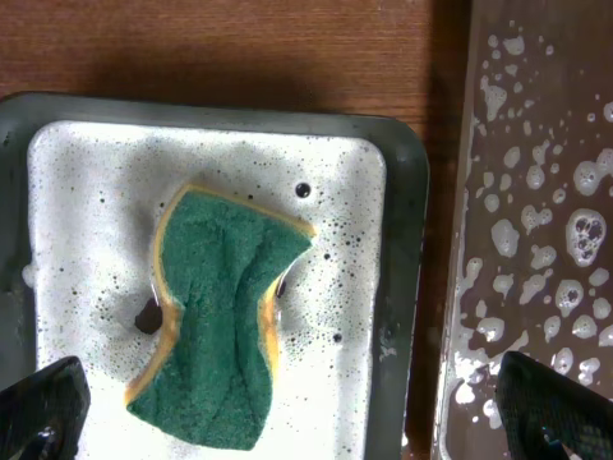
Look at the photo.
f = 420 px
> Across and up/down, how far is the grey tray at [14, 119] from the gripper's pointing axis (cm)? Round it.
Go 11 cm left and 4 cm up.
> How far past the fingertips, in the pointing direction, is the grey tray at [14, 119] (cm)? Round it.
Approximately 10 cm.
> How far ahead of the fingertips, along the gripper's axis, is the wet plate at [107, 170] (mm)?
Something like 119 mm.
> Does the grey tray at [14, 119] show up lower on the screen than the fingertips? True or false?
False.
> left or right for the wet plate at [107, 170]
Pretty sure it's left.
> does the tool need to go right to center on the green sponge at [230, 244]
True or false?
false
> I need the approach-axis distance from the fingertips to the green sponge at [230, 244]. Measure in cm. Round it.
9 cm along the approach axis.
